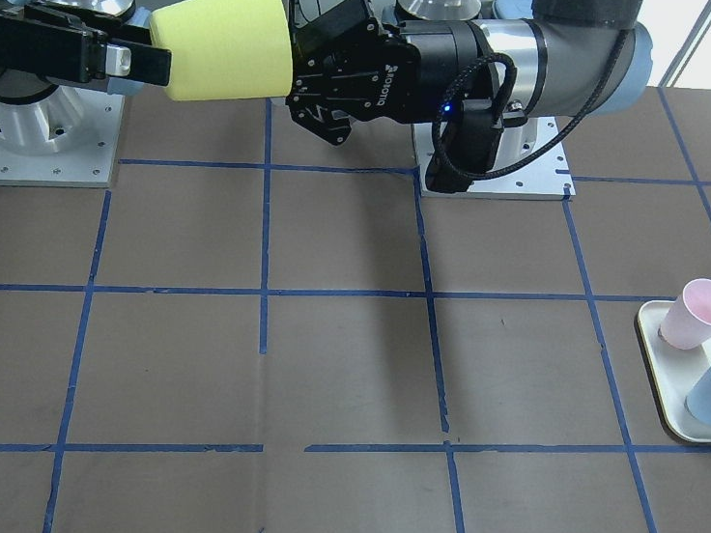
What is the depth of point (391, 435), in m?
0.866
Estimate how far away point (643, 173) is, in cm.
112.0
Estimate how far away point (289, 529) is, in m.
0.801
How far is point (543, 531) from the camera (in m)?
0.817
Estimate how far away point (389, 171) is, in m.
1.091
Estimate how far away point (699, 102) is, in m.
1.219
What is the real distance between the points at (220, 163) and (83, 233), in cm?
24.7
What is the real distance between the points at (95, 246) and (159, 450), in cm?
34.2
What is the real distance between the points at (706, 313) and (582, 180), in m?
0.302
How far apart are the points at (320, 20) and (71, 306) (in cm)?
60.8
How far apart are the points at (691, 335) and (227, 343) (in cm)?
63.6
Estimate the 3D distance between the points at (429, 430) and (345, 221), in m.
0.360
